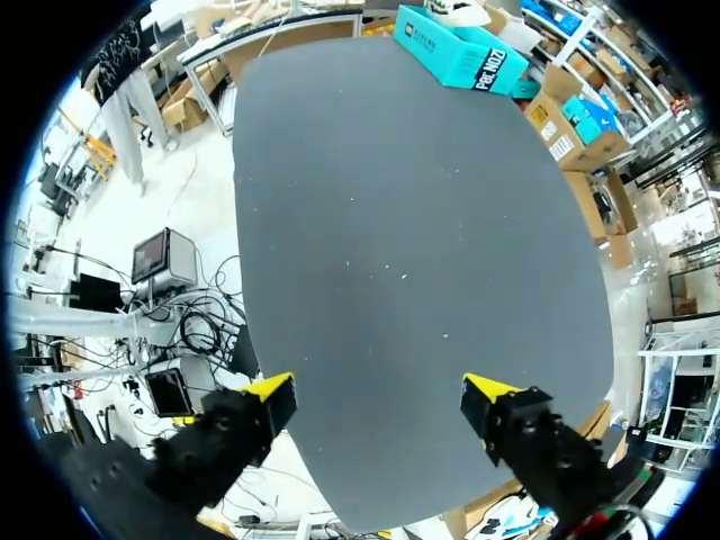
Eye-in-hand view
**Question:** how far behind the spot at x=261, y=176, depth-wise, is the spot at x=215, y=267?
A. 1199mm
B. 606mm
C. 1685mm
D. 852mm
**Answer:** B

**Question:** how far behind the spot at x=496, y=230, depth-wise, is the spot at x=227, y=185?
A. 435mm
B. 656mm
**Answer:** B

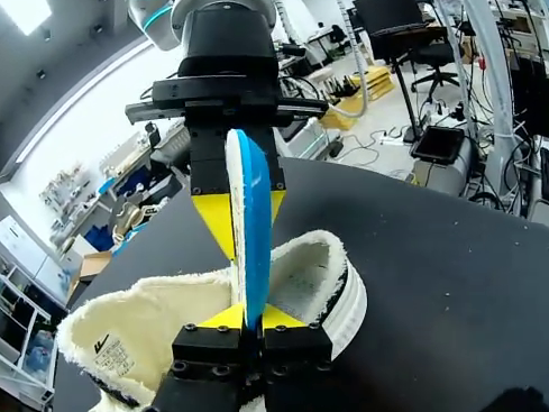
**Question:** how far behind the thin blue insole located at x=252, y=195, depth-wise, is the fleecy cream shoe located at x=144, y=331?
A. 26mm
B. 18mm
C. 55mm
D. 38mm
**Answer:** D

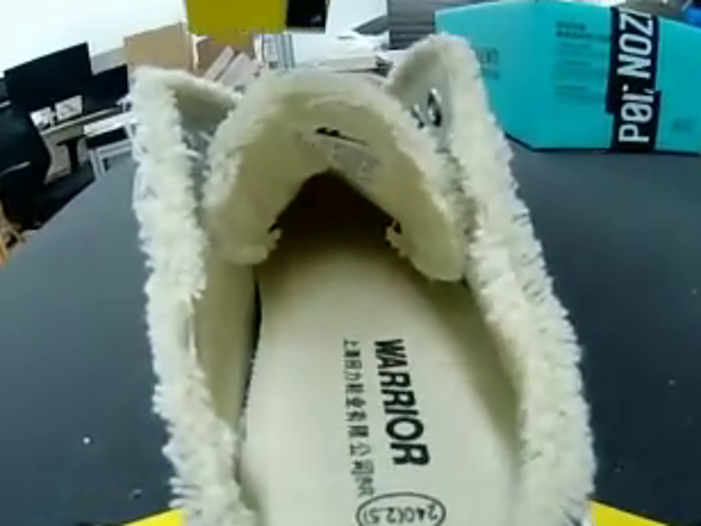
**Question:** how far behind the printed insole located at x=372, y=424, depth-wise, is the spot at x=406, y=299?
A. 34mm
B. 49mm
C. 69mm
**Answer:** A

